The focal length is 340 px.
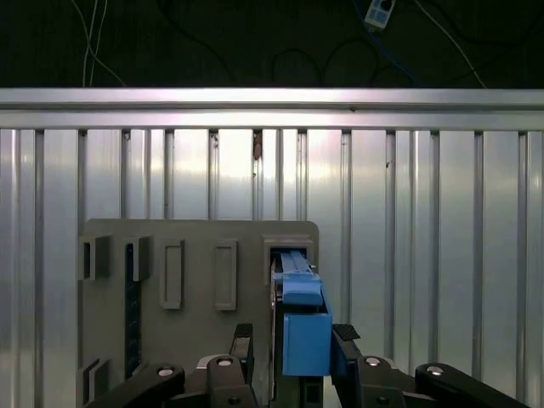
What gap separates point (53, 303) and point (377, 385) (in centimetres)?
31.3

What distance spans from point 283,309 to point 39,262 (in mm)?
271

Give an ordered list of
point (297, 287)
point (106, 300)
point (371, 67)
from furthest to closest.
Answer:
point (371, 67)
point (106, 300)
point (297, 287)

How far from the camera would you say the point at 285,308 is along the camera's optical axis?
0.476 ft

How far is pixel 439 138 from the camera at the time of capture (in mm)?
304

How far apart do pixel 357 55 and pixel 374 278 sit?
40.56 inches

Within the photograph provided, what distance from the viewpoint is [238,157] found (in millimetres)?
305

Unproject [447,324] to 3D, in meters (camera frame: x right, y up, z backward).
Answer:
(0.161, -0.105, -0.303)

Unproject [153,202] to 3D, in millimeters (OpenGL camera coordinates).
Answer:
(-105, 5, -304)

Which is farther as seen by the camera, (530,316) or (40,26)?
(40,26)

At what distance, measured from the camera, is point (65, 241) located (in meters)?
0.31

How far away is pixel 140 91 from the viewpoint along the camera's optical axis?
304 mm

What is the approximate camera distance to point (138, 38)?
3.753ft

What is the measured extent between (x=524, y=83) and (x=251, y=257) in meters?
1.30

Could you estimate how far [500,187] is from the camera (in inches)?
11.92

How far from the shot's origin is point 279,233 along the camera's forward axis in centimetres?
29.5

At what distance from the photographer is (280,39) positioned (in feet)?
3.72

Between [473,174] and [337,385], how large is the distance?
0.838 feet

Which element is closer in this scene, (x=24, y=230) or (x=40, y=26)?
(x=24, y=230)

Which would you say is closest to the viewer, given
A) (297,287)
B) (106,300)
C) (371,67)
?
(297,287)

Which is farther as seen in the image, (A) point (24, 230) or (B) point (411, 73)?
(B) point (411, 73)

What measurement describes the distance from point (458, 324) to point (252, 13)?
115.3 centimetres

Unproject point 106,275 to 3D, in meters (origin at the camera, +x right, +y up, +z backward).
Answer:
(-0.142, -0.059, -0.292)
